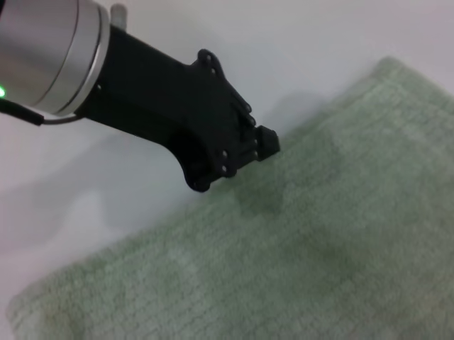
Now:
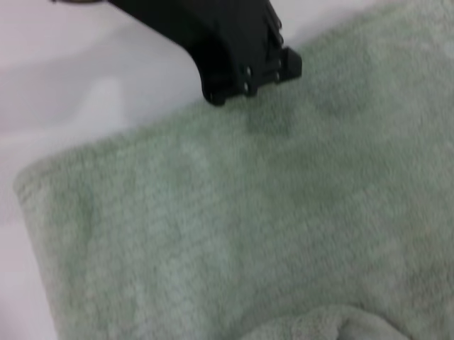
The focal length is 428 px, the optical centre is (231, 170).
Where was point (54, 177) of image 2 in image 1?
[44, 301]
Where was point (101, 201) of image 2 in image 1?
[91, 320]
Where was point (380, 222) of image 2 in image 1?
[372, 312]
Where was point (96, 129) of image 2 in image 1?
[84, 246]
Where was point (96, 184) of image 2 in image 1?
[86, 303]
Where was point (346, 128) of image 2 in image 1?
[325, 218]
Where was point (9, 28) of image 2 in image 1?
out of view
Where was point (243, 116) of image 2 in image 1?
[225, 217]
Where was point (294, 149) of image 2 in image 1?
[278, 244]
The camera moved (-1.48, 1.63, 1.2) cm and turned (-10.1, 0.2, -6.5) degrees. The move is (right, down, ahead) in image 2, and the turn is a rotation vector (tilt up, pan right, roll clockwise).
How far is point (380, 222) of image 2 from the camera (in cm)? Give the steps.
Same point in image 1: (372, 312)
Lens distortion: small
Corrected for the turn = (372, 312) rotated by (10.1, -0.2, 6.5) degrees = (352, 246)
Parallax in x = 352 − 380 = -28 px
Pixels from centre = 352 − 231 = 121 px
Depth = (focal length × move right − pixels from centre × move ahead) ÷ parallax = (428 × (-1.48) − 121 × 1.2) ÷ (-28) = (-633.44 − 145.2) ÷ (-28) = -778.64 ÷ (-28) = 27.8 cm
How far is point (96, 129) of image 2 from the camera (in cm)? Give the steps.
Same point in image 1: (84, 246)
Lens distortion: small
Corrected for the turn = (84, 246) rotated by (10.1, -0.2, 6.5) degrees = (81, 153)
Parallax in y = 153 − 129 = 24 px
Pixels from centre = 153 − 170 = -17 px
Depth = (focal length × move down − pixels from centre × move ahead) ÷ parallax = (428 × 1.63 − (-17) × 1.2) ÷ 24 = (697.64 − (-20.4)) ÷ 24 = 718.04 ÷ 24 = 29.9 cm
